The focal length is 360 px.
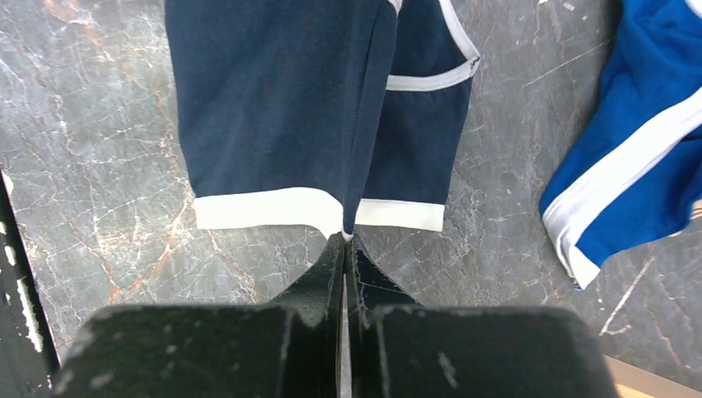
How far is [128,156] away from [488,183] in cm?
22.2

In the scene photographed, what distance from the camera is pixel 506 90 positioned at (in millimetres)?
227

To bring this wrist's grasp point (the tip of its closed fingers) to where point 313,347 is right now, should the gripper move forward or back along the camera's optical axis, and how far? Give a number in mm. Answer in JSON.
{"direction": "back", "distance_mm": 104}

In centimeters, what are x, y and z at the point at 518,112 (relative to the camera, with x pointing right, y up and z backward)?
(11.0, 5.7, -23.1)

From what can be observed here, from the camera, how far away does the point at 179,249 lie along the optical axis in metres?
0.217

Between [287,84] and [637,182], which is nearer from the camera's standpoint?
[287,84]

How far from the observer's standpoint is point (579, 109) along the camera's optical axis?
9.28 inches

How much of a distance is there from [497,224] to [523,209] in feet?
0.067

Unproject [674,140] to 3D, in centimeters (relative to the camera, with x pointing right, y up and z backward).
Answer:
(17.9, 3.3, -19.6)

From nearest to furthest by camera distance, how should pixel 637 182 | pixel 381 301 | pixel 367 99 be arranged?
pixel 381 301, pixel 367 99, pixel 637 182

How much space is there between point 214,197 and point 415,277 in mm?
138

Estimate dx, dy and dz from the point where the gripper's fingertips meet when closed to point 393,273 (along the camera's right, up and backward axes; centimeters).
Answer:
(3.1, -3.2, -8.8)

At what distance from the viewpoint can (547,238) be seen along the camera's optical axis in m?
0.248

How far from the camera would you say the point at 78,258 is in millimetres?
210

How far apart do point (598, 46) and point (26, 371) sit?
41.3 cm

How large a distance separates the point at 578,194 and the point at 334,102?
162 mm

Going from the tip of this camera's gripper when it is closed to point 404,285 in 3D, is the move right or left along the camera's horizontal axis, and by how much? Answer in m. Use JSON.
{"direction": "right", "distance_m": 0.039}

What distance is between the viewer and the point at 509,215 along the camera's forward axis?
24.2cm

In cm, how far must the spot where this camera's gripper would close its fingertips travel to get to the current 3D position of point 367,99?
6.8

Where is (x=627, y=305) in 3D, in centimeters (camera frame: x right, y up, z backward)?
(20.9, -7.9, -26.6)

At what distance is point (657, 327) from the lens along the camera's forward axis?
0.273 metres

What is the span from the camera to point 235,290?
0.226 metres

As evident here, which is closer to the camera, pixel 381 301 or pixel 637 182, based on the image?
pixel 381 301

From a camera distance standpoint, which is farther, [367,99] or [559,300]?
[559,300]

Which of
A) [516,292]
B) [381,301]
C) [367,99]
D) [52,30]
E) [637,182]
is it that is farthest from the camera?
[516,292]

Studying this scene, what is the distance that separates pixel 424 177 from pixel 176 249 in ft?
0.519

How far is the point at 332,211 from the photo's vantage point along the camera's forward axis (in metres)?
0.211
